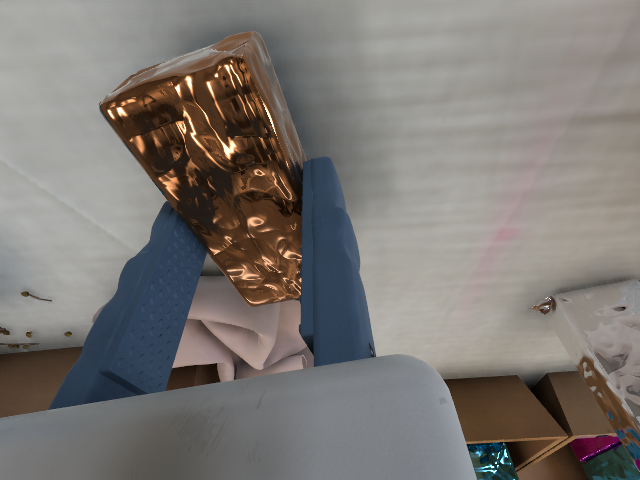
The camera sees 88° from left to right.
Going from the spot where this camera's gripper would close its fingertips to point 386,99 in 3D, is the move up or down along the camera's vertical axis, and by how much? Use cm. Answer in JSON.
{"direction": "up", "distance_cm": 3.8}

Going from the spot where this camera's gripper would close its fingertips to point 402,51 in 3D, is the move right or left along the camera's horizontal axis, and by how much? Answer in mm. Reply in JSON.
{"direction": "right", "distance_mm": 37}

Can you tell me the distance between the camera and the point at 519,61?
135mm

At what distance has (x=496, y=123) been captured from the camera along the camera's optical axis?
0.502 feet

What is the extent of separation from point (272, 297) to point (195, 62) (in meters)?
0.101

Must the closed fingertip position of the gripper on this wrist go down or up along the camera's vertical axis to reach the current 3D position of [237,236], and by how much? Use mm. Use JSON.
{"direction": "down", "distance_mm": 21}

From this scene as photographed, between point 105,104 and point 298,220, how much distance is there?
0.069 m

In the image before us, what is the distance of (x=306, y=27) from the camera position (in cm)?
12.4

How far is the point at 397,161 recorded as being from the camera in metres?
0.166

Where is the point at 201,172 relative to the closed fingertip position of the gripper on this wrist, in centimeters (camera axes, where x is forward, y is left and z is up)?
(-2.5, 3.5, 0.0)

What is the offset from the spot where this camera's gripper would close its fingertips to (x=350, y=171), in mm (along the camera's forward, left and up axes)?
(34, -20, 12)

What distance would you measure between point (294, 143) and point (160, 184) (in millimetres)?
49

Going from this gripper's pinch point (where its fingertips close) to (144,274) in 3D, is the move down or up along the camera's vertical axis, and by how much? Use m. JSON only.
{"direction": "down", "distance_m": 0.034}

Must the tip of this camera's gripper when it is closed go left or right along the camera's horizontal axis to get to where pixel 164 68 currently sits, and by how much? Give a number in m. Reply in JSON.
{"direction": "left", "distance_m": 0.042}

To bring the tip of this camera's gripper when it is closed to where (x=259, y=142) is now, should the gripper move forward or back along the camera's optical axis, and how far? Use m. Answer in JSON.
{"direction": "back", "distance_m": 0.032}

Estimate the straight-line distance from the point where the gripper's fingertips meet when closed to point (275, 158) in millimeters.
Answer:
30

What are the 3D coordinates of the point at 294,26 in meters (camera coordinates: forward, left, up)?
(0.124, 0.010, 0.080)

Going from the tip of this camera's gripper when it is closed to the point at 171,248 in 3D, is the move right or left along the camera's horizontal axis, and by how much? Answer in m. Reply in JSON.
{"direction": "left", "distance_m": 0.048}

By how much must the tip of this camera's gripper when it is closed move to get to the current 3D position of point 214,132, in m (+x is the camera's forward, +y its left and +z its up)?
(-0.034, 0.028, 0.010)

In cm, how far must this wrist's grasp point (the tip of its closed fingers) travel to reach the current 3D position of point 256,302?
6.4
